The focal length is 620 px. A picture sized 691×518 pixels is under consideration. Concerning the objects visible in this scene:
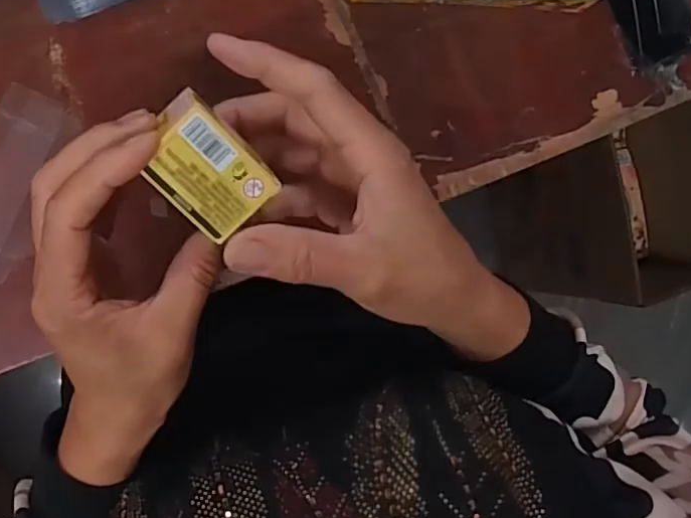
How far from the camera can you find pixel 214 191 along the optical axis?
0.233m

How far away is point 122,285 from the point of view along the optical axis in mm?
304

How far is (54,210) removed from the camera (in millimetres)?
210

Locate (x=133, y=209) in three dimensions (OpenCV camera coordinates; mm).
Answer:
(-104, -25, 294)

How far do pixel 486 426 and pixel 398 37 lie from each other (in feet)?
0.926

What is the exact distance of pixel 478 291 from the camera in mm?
278

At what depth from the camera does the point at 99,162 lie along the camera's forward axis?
21.0cm

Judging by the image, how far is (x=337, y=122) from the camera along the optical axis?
0.824 feet

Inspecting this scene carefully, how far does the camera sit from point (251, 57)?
0.238m

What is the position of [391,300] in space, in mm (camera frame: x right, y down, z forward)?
(19, 17, 256)

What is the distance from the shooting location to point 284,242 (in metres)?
0.240

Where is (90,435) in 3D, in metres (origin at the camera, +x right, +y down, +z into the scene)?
(-0.119, 0.085, 0.268)

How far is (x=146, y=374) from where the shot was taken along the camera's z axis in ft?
0.832
